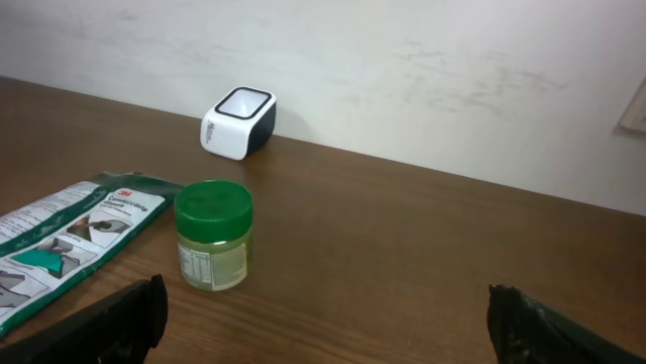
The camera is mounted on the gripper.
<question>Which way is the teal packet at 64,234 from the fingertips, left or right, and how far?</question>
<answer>Left 25.1 centimeters.</answer>
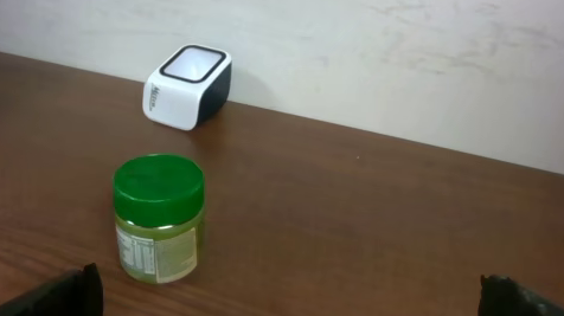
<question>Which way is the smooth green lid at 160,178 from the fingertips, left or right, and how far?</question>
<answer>Left 9.1 centimeters.</answer>
